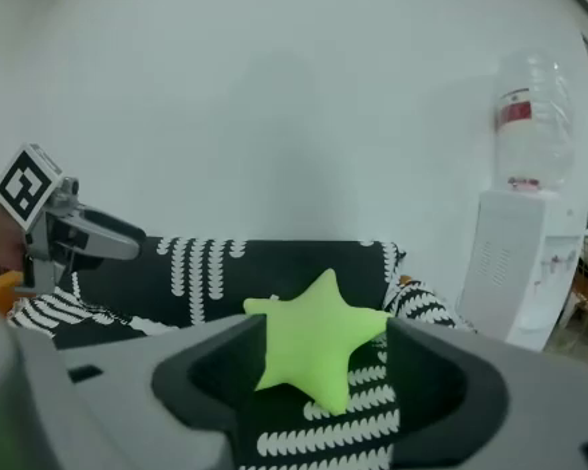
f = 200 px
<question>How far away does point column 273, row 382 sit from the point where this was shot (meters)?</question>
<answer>0.397</answer>
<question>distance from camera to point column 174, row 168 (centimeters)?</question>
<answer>62.6</answer>
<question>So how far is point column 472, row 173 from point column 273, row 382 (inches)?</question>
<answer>34.2</answer>
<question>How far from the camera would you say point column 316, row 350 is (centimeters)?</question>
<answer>39.2</answer>
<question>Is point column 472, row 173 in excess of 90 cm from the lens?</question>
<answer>Nope.</answer>
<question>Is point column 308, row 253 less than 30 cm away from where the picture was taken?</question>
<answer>Nope.</answer>
